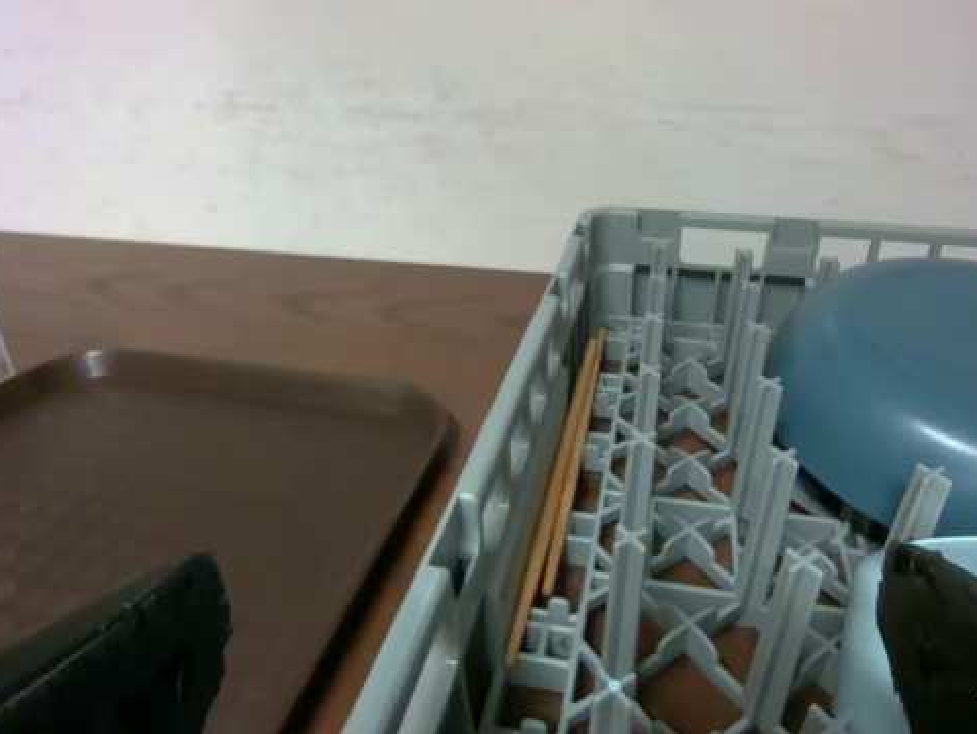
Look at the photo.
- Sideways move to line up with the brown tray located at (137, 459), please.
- Left: 23.5 cm.
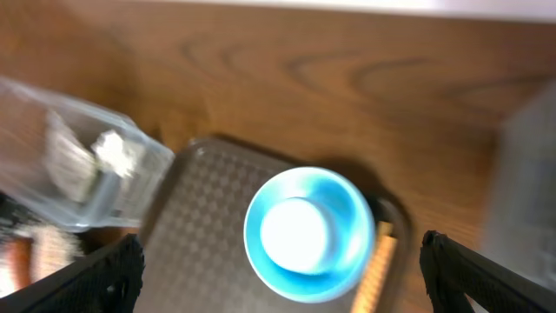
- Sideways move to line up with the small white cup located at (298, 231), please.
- Right: 1.8 cm.
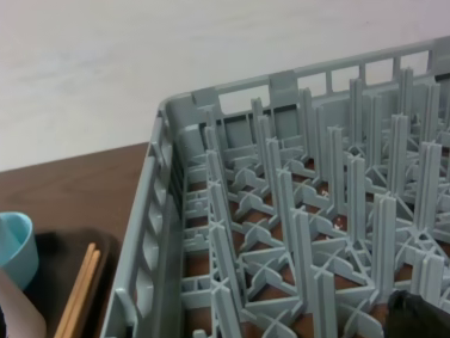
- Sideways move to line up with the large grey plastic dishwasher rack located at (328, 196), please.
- Right: 13.9 cm.
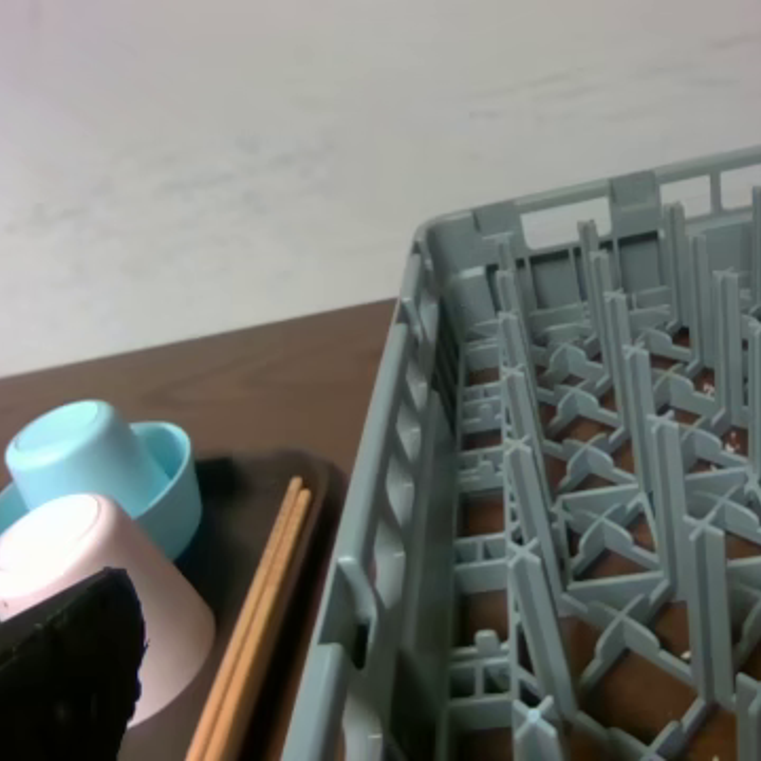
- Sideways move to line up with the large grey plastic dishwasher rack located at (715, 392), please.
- Right: 13.9 cm.
